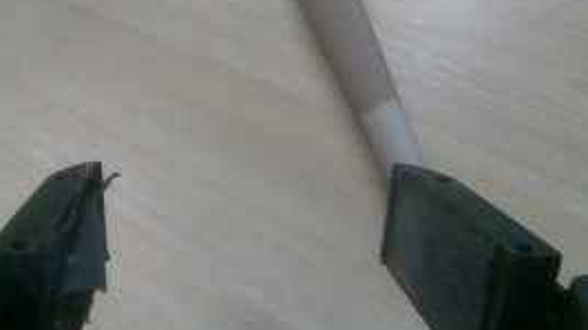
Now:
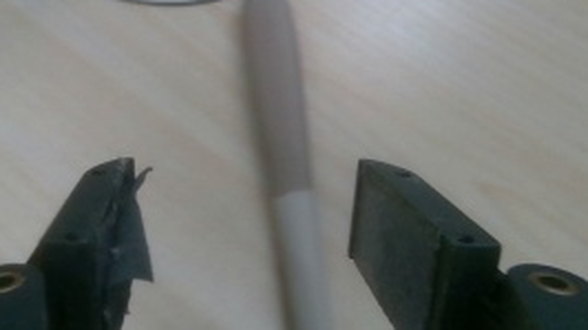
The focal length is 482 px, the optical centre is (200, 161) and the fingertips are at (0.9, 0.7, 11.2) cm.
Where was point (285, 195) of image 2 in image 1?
[372, 110]
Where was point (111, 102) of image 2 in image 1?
[186, 66]
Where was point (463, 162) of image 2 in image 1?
[553, 67]
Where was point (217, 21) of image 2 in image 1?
out of view
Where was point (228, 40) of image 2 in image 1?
[285, 1]
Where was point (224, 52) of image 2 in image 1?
[283, 10]
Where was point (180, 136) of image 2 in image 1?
[257, 83]
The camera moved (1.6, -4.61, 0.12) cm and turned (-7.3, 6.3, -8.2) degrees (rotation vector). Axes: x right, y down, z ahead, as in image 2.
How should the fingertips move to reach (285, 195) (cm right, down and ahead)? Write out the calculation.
Match in image 1: (372, 110)
Lens distortion: small
With the camera's turn undone = (372, 110) rotated by (7.3, -6.3, 8.2) degrees = (327, 71)
Shift in y = 71 - 195 = -124 px
Pixels from centre = 71 - 161 = -90 px
Depth = (focal length * move down - pixels from centre * move ahead) / shift = (482 * (-4.61) - (-90) * 0.12) / (-124) = (-2222.02 - (-10.8)) / (-124) = -2211.22 / (-124) = 17.8 cm
Right of the camera = (x - centre x) * depth / focal length = (285 - 200) * 17.8 / 482 = 3.1 cm
Down from the camera = (y - centre y) * depth / focal length = (195 - 161) * 17.8 / 482 = 1.3 cm
Offset = (right, down, depth) - fingertips = (3.1, 1.3, 17.8) - (0.9, 0.7, 11.2) = (2.2, 0.6, 6.6) cm
Between the fingers? no
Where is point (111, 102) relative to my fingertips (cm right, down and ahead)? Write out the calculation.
Match in image 1: (186, 66)
Lens distortion: small
With the camera's turn undone = (186, 66) rotated by (7.3, -6.3, 8.2) degrees = (150, -6)
Shift in y = -6 - 102 = -108 px
Pixels from centre = -6 - 161 = -167 px
Depth = (focal length * move down - pixels from centre * move ahead) / shift = (482 * (-4.61) - (-167) * 0.12) / (-108) = (-2222.02 - (-20.04)) / (-108) = -2201.98 / (-108) = 20.4 cm
Right of the camera = (x - centre x) * depth / focal length = (111 - 200) * 20.4 / 482 = -3.8 cm
Down from the camera = (y - centre y) * depth / focal length = (102 - 161) * 20.4 / 482 = -2.5 cm
Offset = (right, down, depth) - fingertips = (-3.8, -2.5, 20.4) - (0.9, 0.7, 11.2) = (-4.7, -3.2, 9.2) cm
Between the fingers? no
